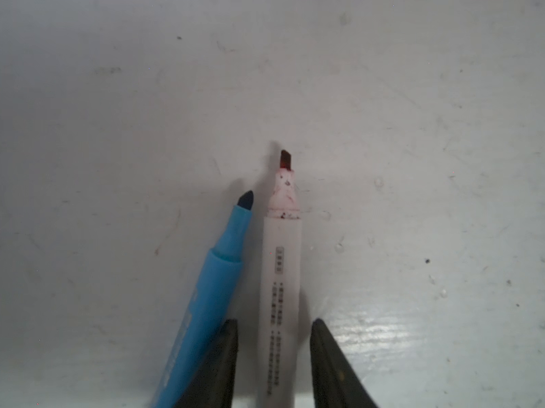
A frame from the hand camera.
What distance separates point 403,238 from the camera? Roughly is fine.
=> It's about 101 mm away.
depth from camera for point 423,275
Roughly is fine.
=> Estimated at 101 mm.
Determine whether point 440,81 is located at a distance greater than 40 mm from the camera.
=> yes
